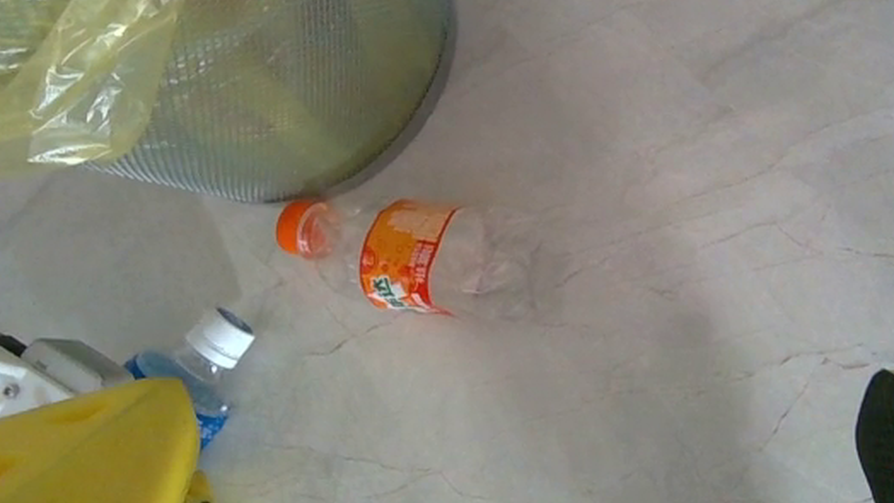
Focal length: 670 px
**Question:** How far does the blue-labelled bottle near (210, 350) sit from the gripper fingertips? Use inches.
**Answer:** 12.8 in

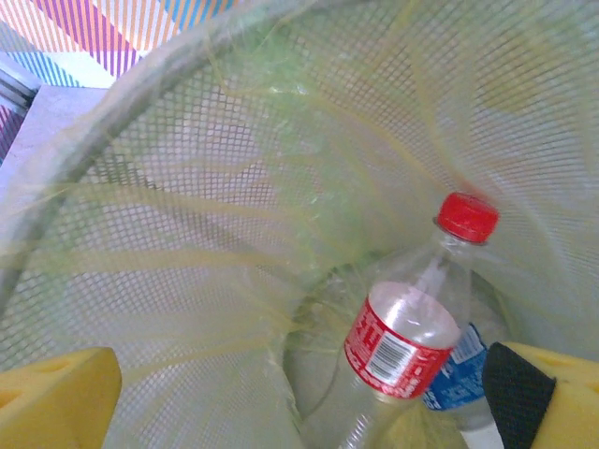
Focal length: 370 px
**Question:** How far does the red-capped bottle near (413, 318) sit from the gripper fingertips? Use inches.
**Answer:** 5.6 in

